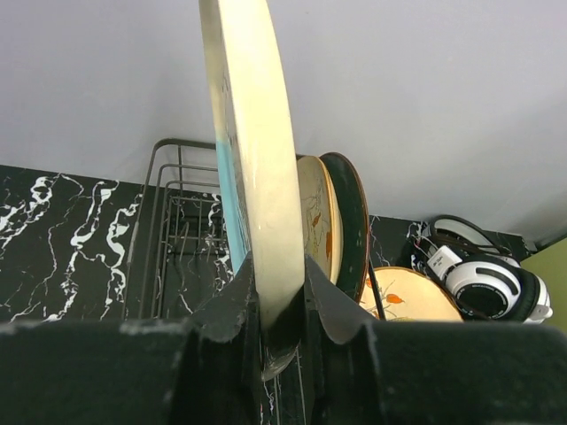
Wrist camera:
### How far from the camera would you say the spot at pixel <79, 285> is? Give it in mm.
About 405 mm.

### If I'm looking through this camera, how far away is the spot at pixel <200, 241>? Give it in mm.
About 481 mm.

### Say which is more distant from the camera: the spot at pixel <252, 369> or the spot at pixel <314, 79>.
The spot at pixel <314, 79>.

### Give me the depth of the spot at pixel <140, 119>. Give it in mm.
About 406 mm.

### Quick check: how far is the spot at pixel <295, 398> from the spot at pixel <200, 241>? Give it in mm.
About 234 mm.

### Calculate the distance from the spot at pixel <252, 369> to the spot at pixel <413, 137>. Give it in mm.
About 431 mm.

